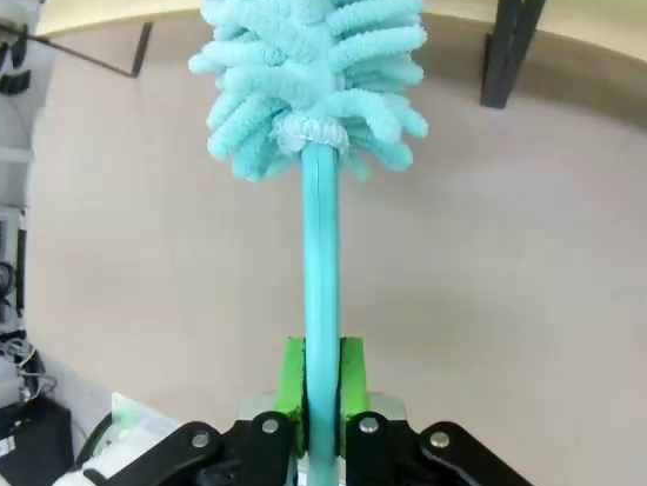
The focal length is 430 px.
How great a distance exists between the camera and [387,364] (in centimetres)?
38.7

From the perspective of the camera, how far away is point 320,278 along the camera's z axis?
11.0cm

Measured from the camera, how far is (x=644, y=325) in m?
0.315

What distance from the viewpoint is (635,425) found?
316 mm

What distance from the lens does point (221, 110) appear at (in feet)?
0.387

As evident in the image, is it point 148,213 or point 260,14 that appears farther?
point 148,213

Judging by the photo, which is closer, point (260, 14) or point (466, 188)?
point (260, 14)

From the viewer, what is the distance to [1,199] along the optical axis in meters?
1.668

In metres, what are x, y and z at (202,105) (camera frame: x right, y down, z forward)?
(-0.130, -0.150, 0.432)

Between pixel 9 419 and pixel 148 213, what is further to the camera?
pixel 9 419

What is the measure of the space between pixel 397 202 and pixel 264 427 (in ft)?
1.003

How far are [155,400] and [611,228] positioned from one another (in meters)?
0.530

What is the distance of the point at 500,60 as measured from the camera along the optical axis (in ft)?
0.782

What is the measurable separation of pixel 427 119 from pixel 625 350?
289mm

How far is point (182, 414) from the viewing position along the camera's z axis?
1.498 feet

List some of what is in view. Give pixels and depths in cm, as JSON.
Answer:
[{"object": "teal chenille duster", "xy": [311, 60], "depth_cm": 10.6}]

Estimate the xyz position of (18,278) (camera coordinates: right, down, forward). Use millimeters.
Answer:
(-1428, 155, 1624)

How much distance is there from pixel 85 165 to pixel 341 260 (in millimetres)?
358
